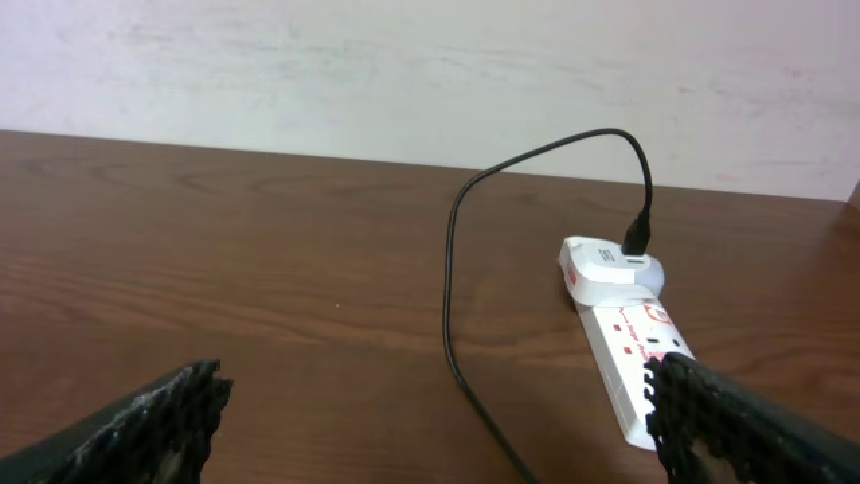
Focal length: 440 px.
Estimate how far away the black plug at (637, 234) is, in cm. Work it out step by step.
Actual size ≈ 3.4 cm
Edge pixels: (632, 255), (644, 212)
Size in pixels = sqrt((644 - 632)^2 + (255 - 212)^2) = 45 px
Distance = focal length * actual size / size in pixels = 440 * 3.4 / 45 = 33.2 cm
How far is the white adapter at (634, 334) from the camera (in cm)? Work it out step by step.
Actual size ≈ 6.0 cm
Edge pixels: (592, 350), (670, 321)
Size in pixels = sqrt((670 - 592)^2 + (350 - 321)^2) = 83 px
Distance = focal length * actual size / size in pixels = 440 * 6.0 / 83 = 31.8 cm
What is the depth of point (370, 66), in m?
0.552
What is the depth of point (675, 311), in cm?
37.6
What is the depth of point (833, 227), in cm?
52.5
